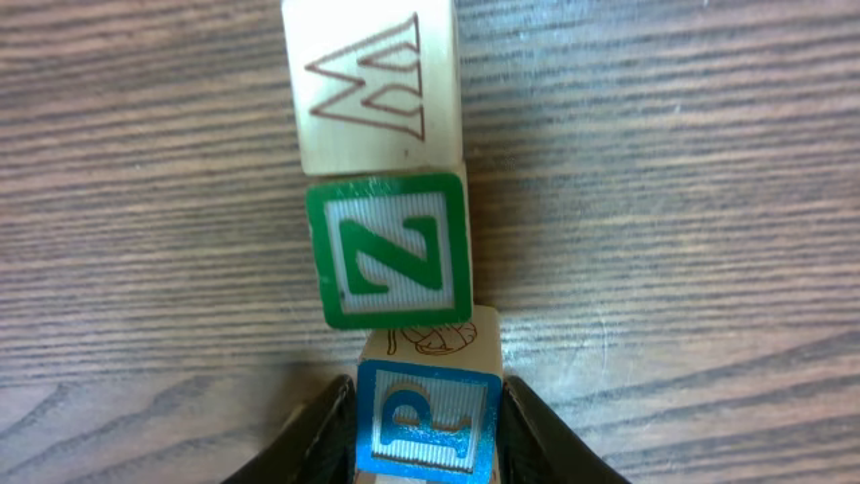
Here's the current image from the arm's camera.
I'm the arm. In my wrist camera, how far is the whitish block at pixel [371, 47] above or below where I'm pointing? (Unit: centimetres) Leave out the unit. Count down as positive. -7.0
Relative to the gripper, where exactly is the green-faced cube at pixel [390, 222]: left/right, above/below, ahead/behind? (Unit: centimetres) Leave out the unit. Count left and down and forward as positive. [+0.7, -4.0, +0.4]
What left/right and up/down correction puts the blue-faced wooden letter cube at pixel [427, 367] dead ahead of the jaws? (Unit: centimetres) Leave out the unit. Use signs: + is left and down. [-0.1, -1.3]
Along the approach vector, what's the offset from the TCP to the whitish block at pixel [371, 47]? (Unit: centimetres) Leave out the unit. 0.9
Where is the whitish block at pixel [371, 47] left-right relative to the gripper fingers, and how far? (Unit: centimetres) Leave out the unit. Count left as positive. +0.9
